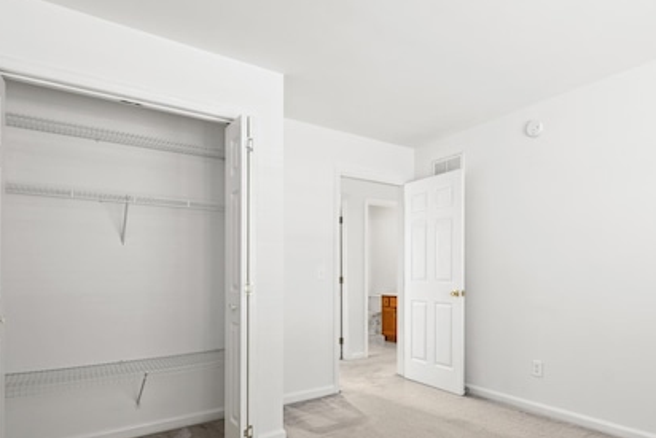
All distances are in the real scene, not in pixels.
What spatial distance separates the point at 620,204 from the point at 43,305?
4154 millimetres

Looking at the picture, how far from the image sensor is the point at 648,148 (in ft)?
9.09

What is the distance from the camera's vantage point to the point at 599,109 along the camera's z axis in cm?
311

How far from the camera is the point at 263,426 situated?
9.99 feet

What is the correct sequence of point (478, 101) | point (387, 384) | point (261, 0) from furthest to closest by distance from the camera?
point (387, 384)
point (478, 101)
point (261, 0)

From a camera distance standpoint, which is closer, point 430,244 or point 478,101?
point 478,101

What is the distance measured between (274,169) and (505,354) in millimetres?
2634

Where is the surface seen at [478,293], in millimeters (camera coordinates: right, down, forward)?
(1526, 757, 4068)

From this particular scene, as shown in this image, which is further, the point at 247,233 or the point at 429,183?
the point at 429,183

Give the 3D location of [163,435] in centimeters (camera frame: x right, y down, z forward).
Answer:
(-122, 165, 336)

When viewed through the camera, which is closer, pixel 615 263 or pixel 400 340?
pixel 615 263

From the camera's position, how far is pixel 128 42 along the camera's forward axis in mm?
2923

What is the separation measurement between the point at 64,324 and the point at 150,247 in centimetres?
75

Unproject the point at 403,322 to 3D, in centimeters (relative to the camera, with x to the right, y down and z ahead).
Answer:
(88, 119, 474)

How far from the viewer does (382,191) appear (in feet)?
20.6

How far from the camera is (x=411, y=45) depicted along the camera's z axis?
284 cm

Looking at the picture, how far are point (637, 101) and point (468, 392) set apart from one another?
2985 mm

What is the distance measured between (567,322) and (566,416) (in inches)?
30.2

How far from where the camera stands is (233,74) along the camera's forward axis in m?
3.22

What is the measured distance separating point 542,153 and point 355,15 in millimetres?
2048

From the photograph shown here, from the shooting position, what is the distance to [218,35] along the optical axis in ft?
9.60

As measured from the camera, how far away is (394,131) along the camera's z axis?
4523mm

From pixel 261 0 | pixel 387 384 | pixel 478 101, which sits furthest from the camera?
pixel 387 384
